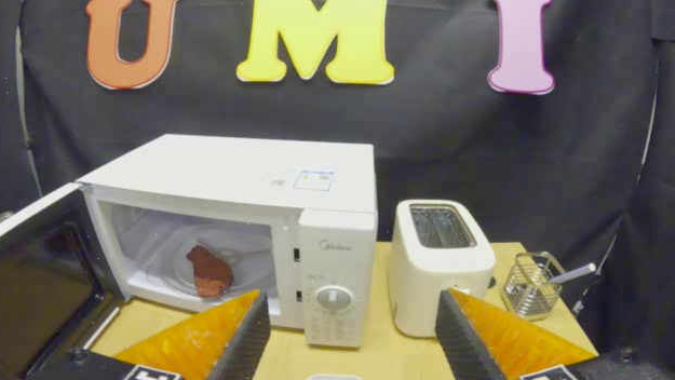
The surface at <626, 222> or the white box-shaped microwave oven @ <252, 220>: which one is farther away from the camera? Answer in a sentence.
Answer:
Checking the surface at <626, 222> against the white box-shaped microwave oven @ <252, 220>, the farther from the camera turns out to be the surface at <626, 222>.
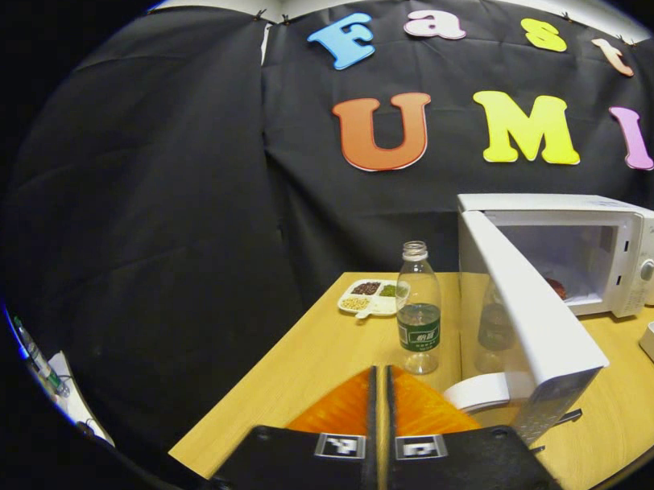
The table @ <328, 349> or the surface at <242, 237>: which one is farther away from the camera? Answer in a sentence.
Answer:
Checking the table @ <328, 349> against the surface at <242, 237>, the farther from the camera turns out to be the surface at <242, 237>.
